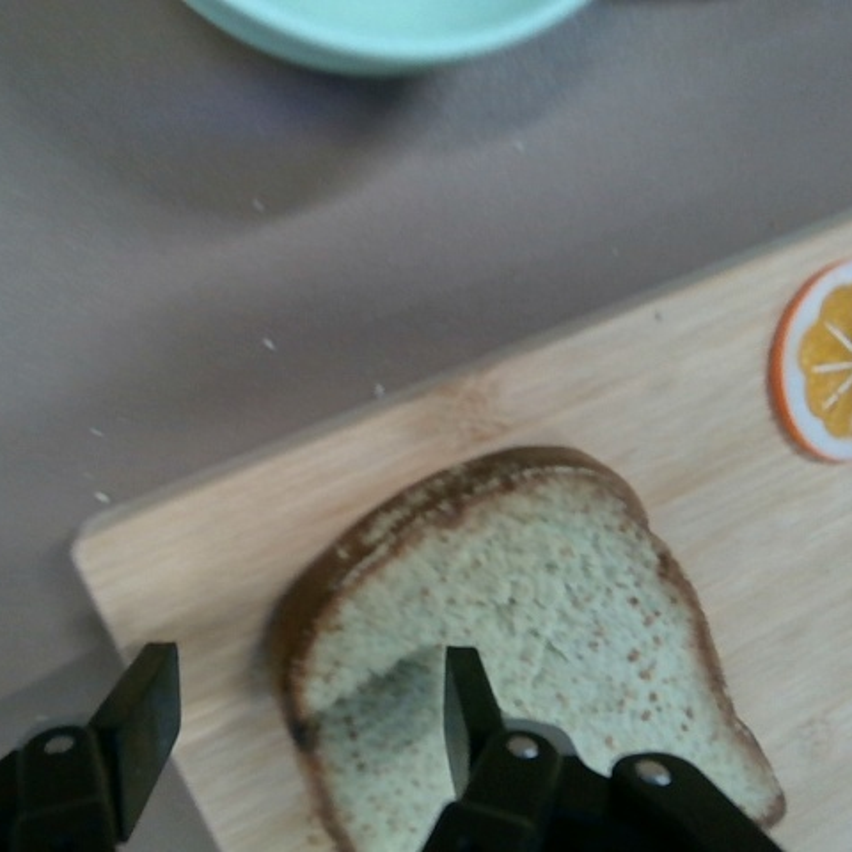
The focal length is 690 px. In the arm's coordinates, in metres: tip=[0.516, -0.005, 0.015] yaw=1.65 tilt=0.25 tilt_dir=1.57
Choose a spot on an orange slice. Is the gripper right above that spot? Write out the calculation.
Orange slice: pixel (847, 377)
Where the gripper would land: (315, 678)
Gap right in the image ≈ 0.156 m
Gap up in the image ≈ 0.068 m
Image right, in the arm's axes = (cos(yaw), sin(yaw)) = (cos(1.65), sin(1.65)) = (-0.079, 0.997)
Image up, in the arm's axes = (-sin(yaw), cos(yaw)) = (-0.997, -0.079)
Move = gap right × image right + gap up × image up = 0.156 × (-0.079, 0.997) + 0.068 × (-0.997, -0.079) = (-0.080, 0.150) m
Target = tip + move = (0.516, -0.005) + (-0.080, 0.150) = (0.436, 0.145) m
Length of the move = √((-0.080)² + 0.150²) = 0.170 m
Lined up (within 0.02 m)? 0.170 ≥ 0.02, so no
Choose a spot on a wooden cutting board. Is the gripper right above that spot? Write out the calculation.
Wooden cutting board: pixel (801, 551)
Where the gripper would land: (315, 678)
Gap right in the image ≈ 0.151 m
Gap up in the image ≈ 0.015 m
Image right, in the arm's axes = (cos(yaw), sin(yaw)) = (cos(1.65), sin(1.65)) = (-0.079, 0.997)
Image up, in the arm's axes = (-sin(yaw), cos(yaw)) = (-0.997, -0.079)
Move = gap right × image right + gap up × image up = 0.151 × (-0.079, 0.997) + 0.015 × (-0.997, -0.079) = (-0.027, 0.149) m
Target = tip + move = (0.516, -0.005) + (-0.027, 0.149) = (0.489, 0.144) m
Length of the move = √((-0.027)² + 0.149²) = 0.151 m
Lined up (within 0.02 m)? 0.151 ≥ 0.02, so no
